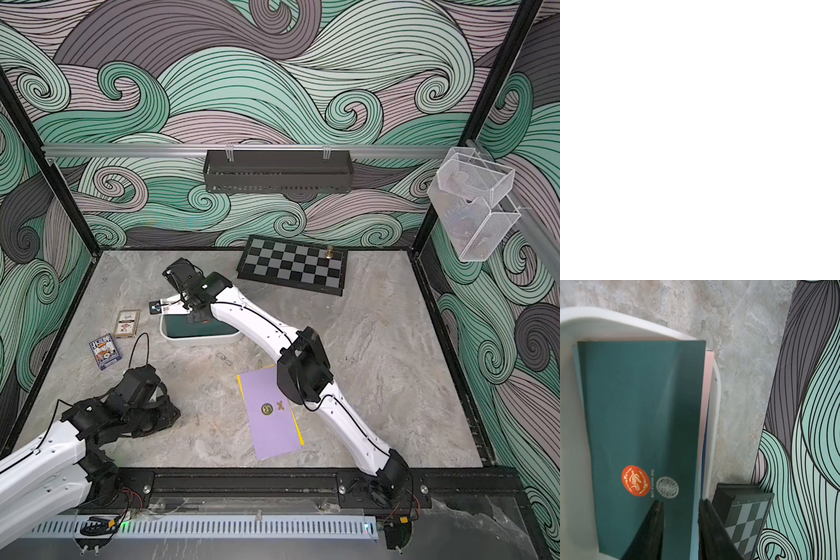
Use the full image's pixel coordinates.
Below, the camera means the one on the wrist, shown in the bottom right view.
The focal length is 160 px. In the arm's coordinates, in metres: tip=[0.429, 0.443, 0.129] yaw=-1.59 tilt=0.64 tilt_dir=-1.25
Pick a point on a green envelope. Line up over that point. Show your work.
Green envelope: pixel (639, 413)
Spot straight below the gripper: (646, 468)
Offset right in the image ≈ -0.002 m
Offset up in the image ≈ 0.045 m
Image right, in the arm's axes = (cos(yaw), sin(yaw)) = (cos(-1.59), sin(-1.59)) = (-0.019, -1.000)
Image up, in the arm's axes = (-sin(yaw), cos(yaw)) = (1.000, -0.019)
Move = offset right · image right + offset up · image up = -0.002 · (-0.019, -1.000) + 0.045 · (1.000, -0.019) = (0.045, 0.001) m
New position = tip + move = (0.429, 0.443) + (0.045, 0.001) = (0.474, 0.444) m
Distance to move = √(0.045² + 0.001²) = 0.045 m
Lined up already (within 0.02 m)? 0.045 ≥ 0.02, so no
